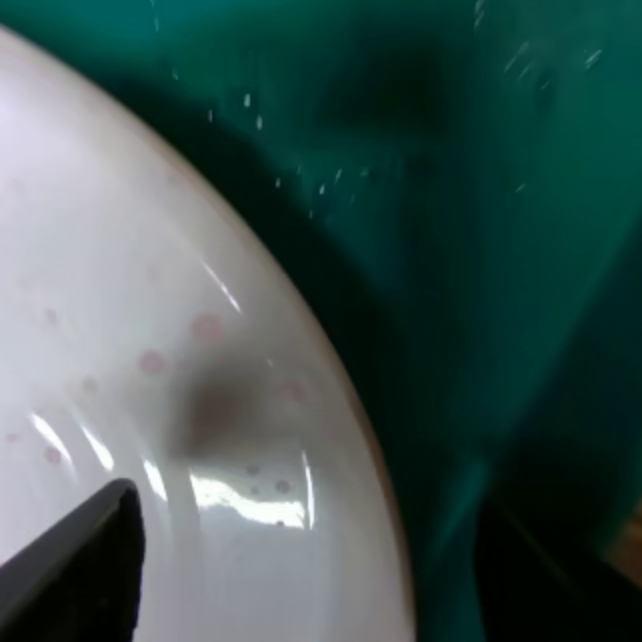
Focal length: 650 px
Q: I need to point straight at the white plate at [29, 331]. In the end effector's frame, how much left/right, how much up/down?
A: Left 1.8 in; up 0.8 in
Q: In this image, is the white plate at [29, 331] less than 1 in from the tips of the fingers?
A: No
